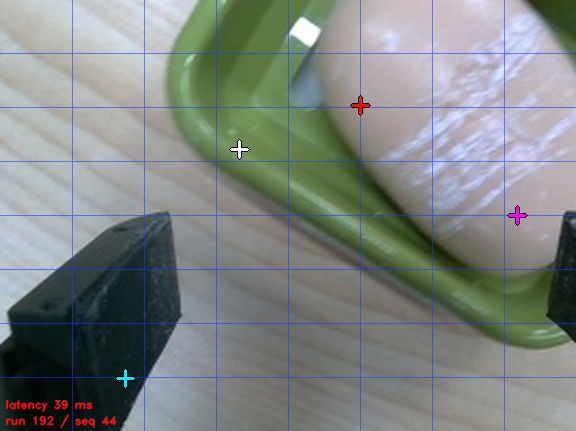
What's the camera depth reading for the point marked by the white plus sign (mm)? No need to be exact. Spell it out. One hundred thirteen millimetres.
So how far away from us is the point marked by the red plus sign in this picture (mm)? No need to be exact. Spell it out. One hundred fourteen millimetres.
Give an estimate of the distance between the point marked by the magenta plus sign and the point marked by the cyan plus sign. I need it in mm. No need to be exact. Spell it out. Ninety-four millimetres.
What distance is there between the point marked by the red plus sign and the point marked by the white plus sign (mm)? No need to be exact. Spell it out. Thirty-one millimetres.
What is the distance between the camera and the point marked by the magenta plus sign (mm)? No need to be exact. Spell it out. One hundred twelve millimetres.
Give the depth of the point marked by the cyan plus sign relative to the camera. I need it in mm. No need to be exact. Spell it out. Seventy-seven millimetres.
